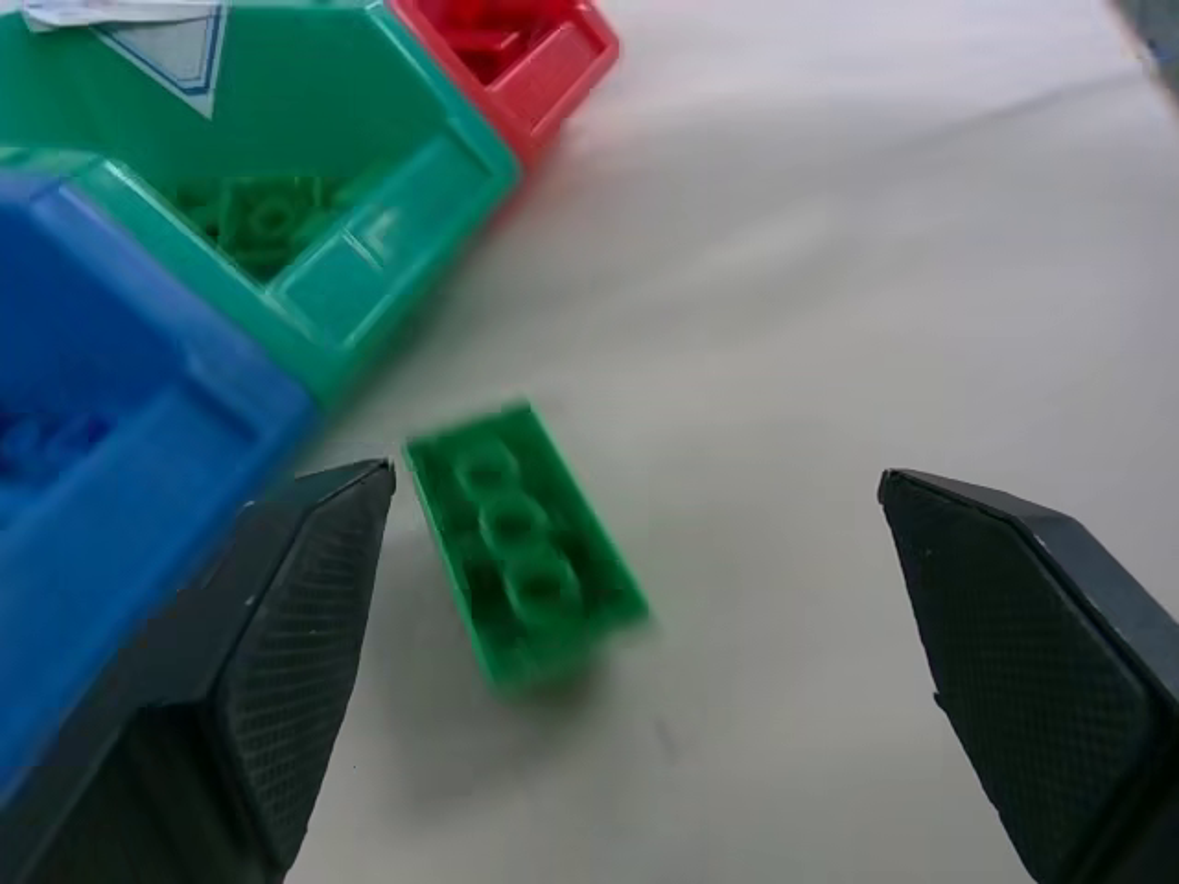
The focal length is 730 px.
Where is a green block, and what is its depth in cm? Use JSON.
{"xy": [522, 542], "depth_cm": 14.6}
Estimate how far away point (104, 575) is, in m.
0.129
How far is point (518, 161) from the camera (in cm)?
24.4
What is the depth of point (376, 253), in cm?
19.7
